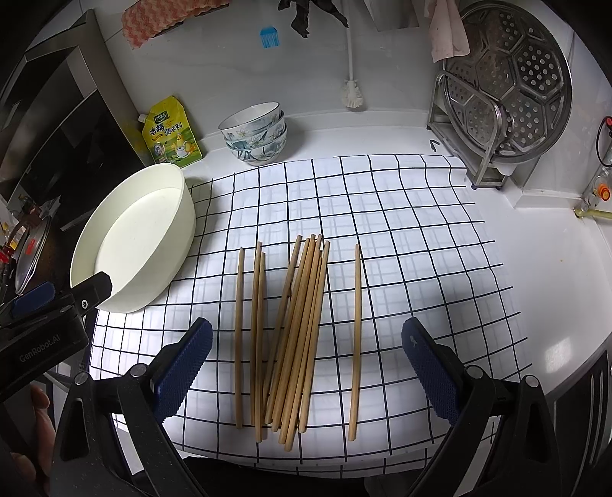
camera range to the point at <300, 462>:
0.183 meters
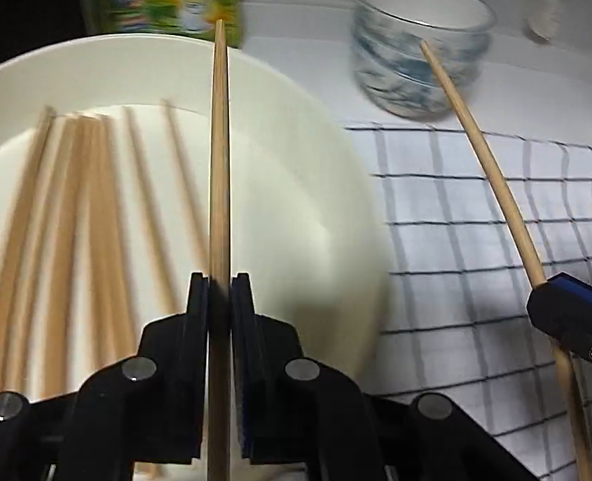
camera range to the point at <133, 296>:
0.222 meters
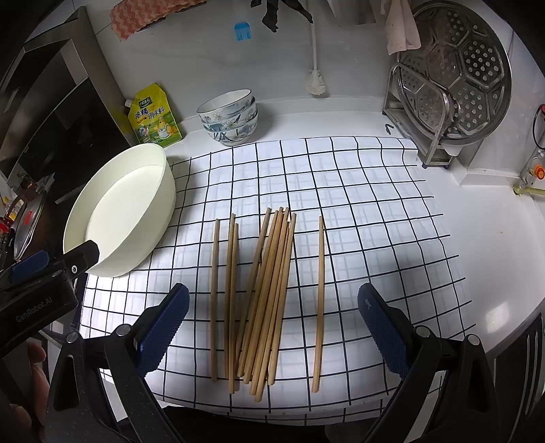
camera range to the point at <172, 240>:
0.320 meters
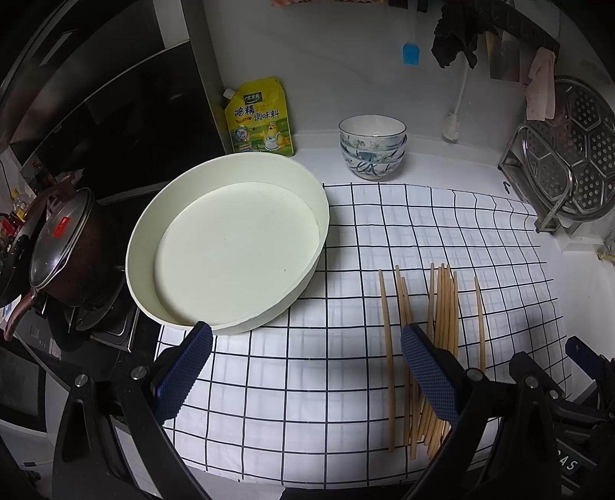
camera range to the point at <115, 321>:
0.285 meters
